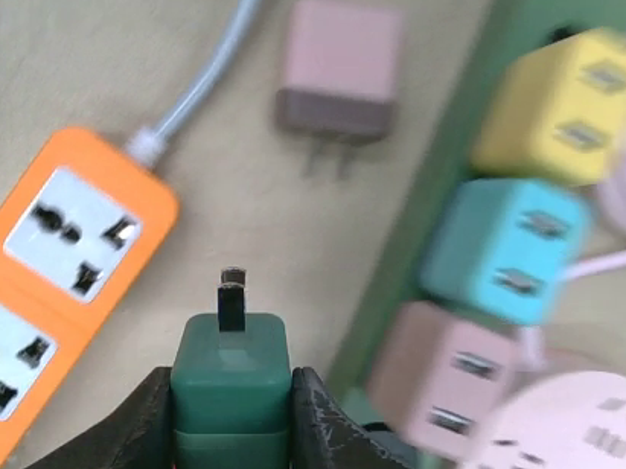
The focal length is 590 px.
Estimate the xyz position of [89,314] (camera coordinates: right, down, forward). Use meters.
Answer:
(-0.075, 0.027, 0.192)

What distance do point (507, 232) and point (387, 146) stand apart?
0.083 metres

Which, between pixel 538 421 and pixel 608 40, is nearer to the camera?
pixel 608 40

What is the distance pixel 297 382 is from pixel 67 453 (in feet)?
0.180

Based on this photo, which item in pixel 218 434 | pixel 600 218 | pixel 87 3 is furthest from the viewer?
pixel 600 218

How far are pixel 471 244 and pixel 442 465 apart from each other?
10.6 centimetres

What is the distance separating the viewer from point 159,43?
0.222m

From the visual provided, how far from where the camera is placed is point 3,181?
21.2 centimetres

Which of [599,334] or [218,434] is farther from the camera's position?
[599,334]

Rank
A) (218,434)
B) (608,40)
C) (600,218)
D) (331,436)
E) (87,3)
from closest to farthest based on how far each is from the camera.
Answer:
(331,436) → (218,434) → (608,40) → (87,3) → (600,218)

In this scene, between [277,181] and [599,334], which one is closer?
[277,181]

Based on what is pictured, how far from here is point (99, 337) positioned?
0.223 m

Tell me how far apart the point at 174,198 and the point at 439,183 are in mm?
95

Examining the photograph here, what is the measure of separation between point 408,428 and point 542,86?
0.107m

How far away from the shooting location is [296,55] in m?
0.208

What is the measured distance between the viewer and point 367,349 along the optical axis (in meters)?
0.219

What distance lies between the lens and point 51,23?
0.699 ft

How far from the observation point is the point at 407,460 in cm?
22.2

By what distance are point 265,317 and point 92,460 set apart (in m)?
0.075

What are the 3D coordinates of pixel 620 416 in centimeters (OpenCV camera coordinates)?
(12.4, 7.4, 24.3)

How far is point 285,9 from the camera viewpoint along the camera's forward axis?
0.759ft

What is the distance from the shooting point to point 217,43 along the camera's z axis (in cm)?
22.6

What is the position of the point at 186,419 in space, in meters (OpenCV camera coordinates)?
(-0.027, 0.039, 0.122)
